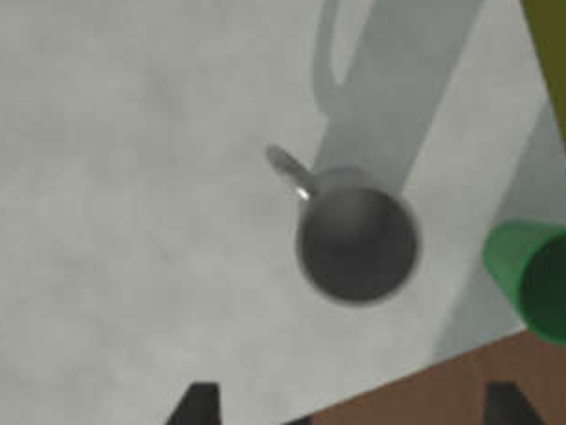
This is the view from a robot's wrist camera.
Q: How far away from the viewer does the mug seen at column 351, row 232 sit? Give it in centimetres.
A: 36.7 centimeters
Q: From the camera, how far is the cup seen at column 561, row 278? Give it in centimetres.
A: 34.1 centimeters
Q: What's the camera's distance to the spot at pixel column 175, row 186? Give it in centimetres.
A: 37.2 centimeters
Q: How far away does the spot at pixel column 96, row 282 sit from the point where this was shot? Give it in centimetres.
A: 38.5 centimeters
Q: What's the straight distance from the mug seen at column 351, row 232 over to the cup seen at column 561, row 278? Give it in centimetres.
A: 15.1 centimeters
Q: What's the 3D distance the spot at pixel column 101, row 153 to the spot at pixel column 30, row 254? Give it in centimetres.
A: 8.8 centimeters
